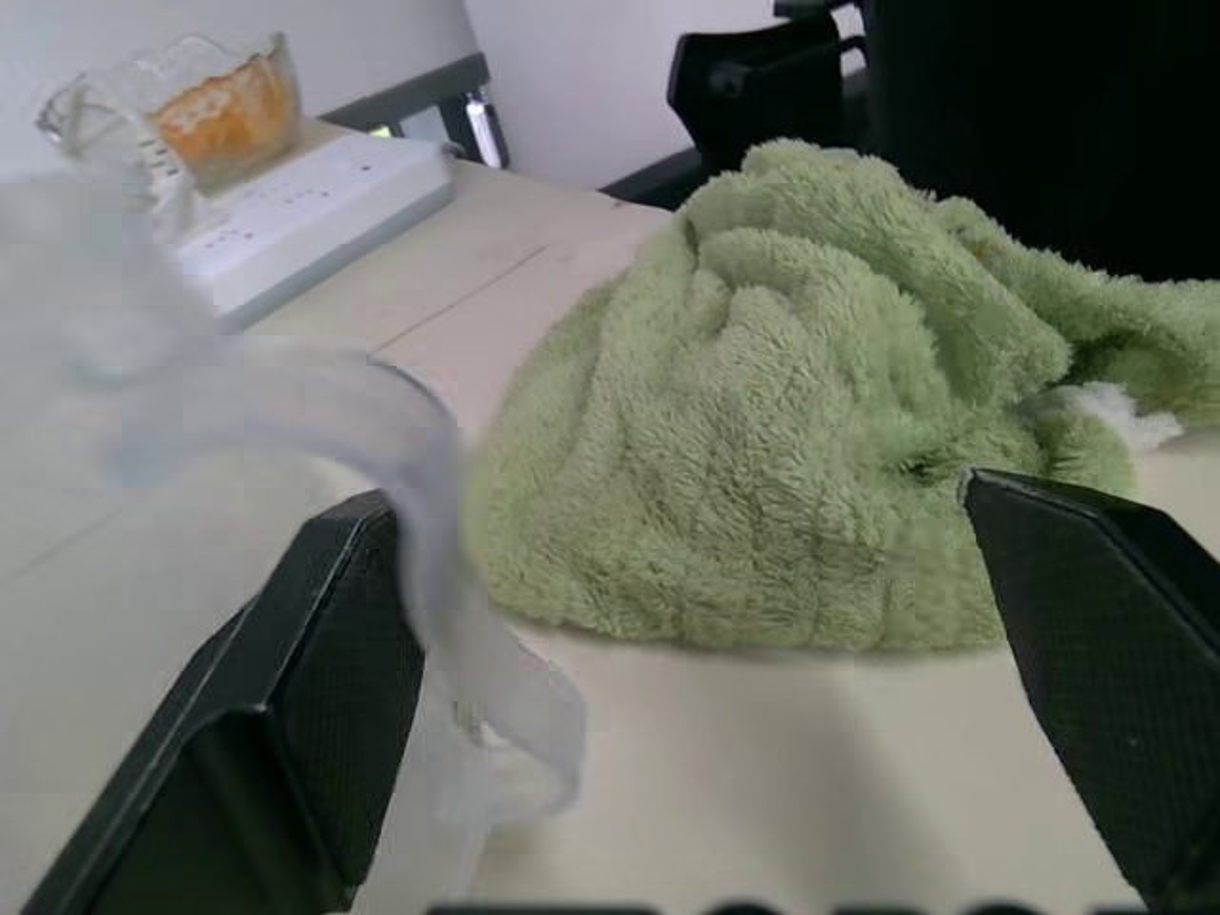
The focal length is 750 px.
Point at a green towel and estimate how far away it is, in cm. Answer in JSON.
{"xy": [803, 460], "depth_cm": 13.0}
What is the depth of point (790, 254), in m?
0.167
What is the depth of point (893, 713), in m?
0.136
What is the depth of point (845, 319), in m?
0.148
